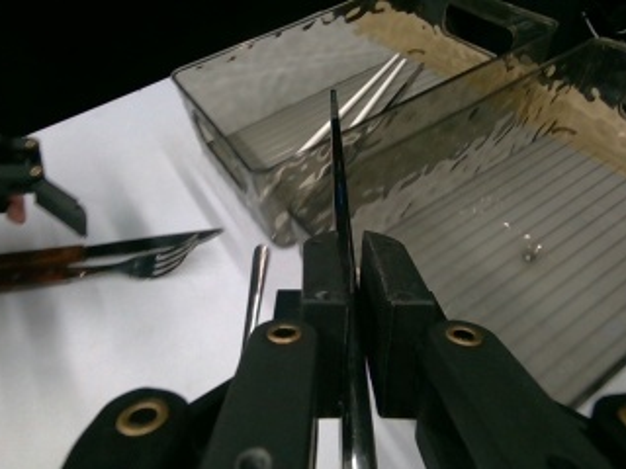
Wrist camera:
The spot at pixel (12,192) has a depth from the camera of 26.5 centimetres.
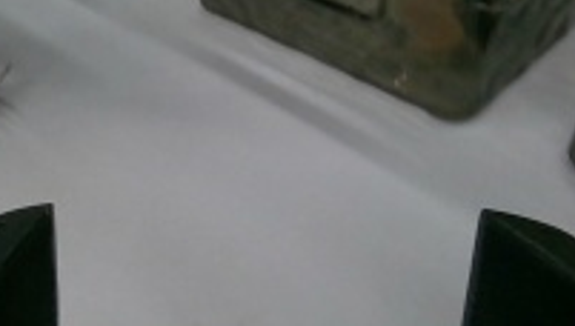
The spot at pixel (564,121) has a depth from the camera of 22.7 centimetres.
